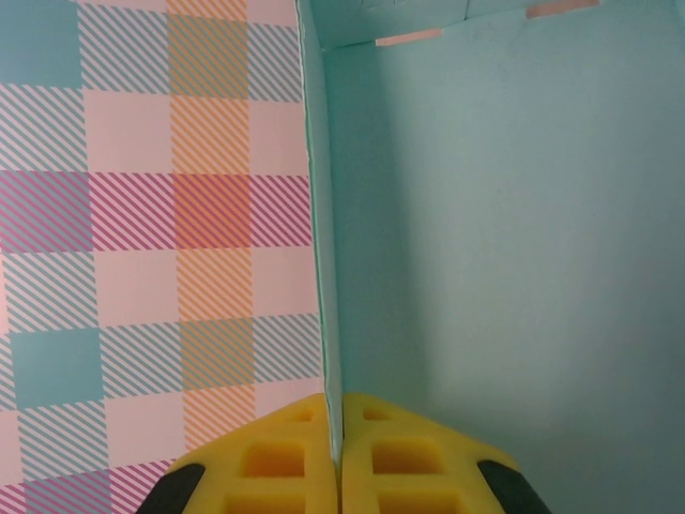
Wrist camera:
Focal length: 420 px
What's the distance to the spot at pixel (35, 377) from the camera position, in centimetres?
The camera is 46.7 cm from the spot at pixel (35, 377).

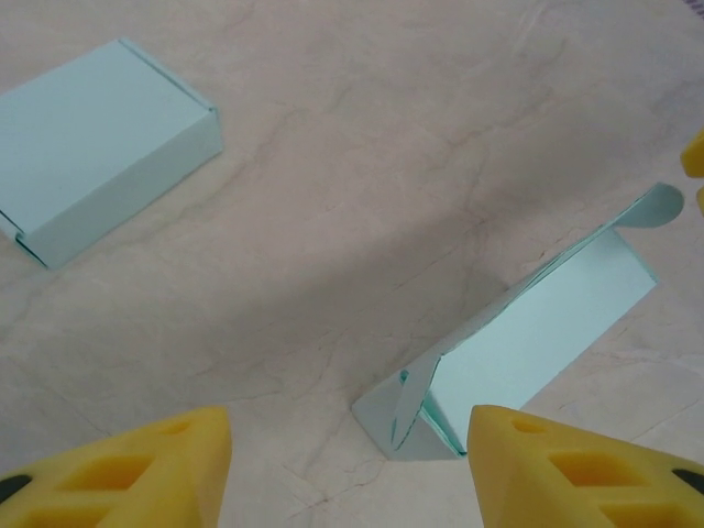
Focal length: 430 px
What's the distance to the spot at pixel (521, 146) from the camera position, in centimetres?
The camera is 40.1 cm from the spot at pixel (521, 146).

